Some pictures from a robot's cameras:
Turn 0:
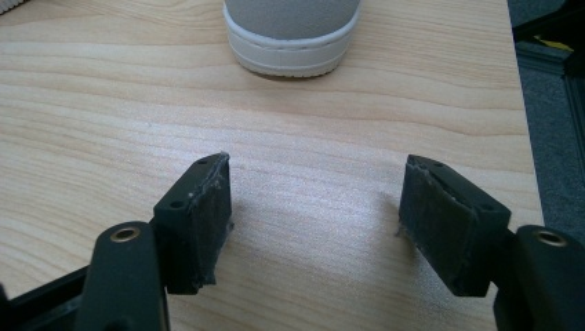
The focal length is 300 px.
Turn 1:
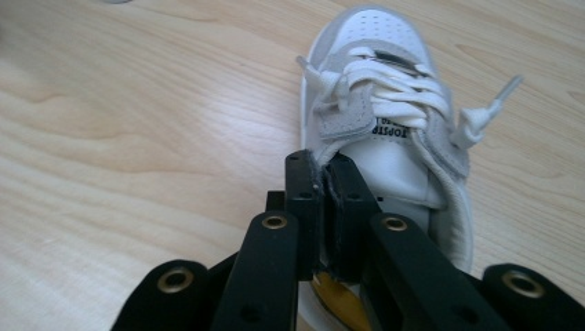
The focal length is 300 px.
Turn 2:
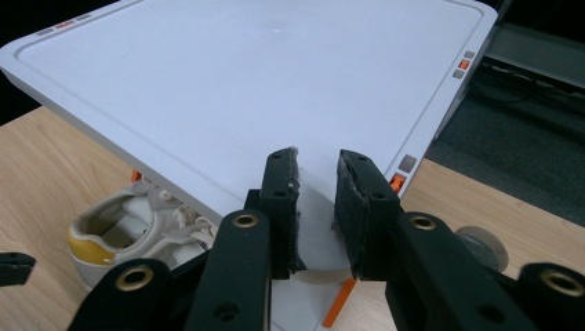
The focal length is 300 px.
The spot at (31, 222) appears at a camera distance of 29.5cm.
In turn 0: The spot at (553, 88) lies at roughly 102.3cm from the camera.
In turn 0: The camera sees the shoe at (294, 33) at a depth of 11.6cm.
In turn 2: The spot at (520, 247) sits 28.6cm from the camera.
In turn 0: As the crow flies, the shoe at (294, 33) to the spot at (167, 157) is 6.9cm.
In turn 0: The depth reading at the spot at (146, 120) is 12.7cm.
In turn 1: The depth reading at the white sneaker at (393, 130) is 10.5cm.
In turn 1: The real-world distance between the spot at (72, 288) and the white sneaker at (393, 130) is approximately 16.4cm.
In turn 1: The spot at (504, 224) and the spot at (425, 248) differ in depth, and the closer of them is the spot at (425, 248).
